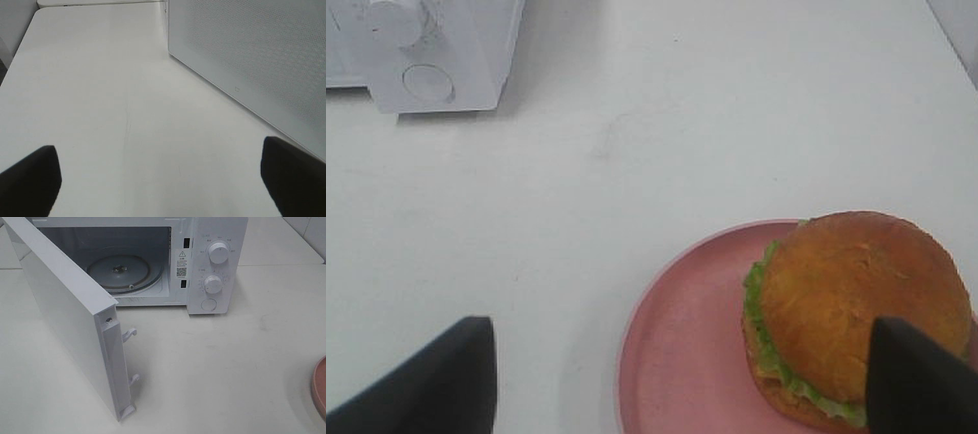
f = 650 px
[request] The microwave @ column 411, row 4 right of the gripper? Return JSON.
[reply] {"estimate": false}
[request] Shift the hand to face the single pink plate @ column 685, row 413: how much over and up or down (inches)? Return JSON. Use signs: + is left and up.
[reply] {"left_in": -0.2, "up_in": -6.7}
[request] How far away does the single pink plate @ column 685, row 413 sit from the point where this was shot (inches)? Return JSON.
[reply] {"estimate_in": 14.1}
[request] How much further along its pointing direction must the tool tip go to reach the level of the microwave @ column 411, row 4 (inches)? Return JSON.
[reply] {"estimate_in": 13.8}
